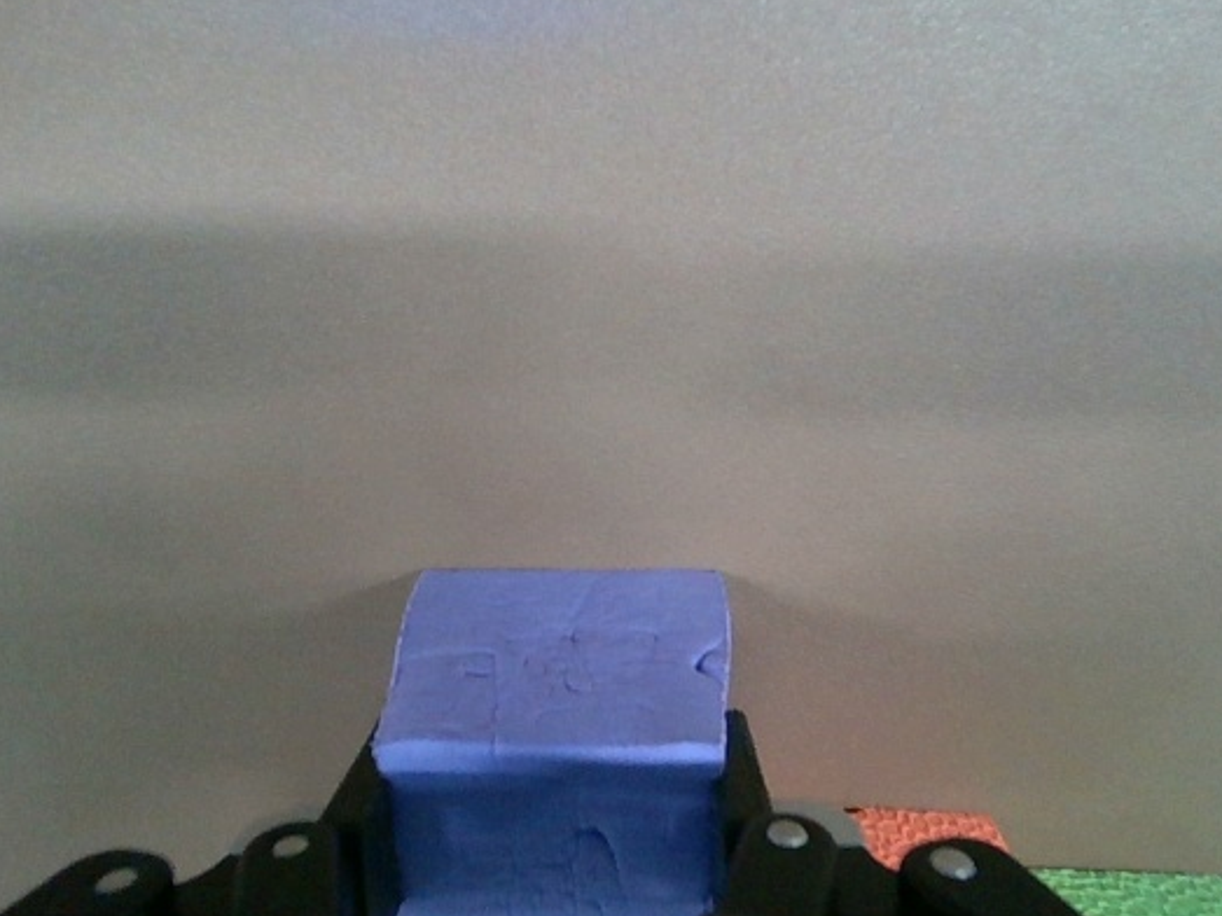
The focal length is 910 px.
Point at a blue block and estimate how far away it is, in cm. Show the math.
Location: (552, 730)
Edges: (384, 775), (718, 775)
Size in pixels = 718 - 384 = 334 px
Actual size ~ 4.9 cm
Distance from the camera = focal length * actual size / size in pixels = 910 * 4.9 / 334 = 13.4 cm
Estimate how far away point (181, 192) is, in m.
0.158
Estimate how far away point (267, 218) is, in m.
0.159
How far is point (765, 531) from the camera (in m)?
0.180
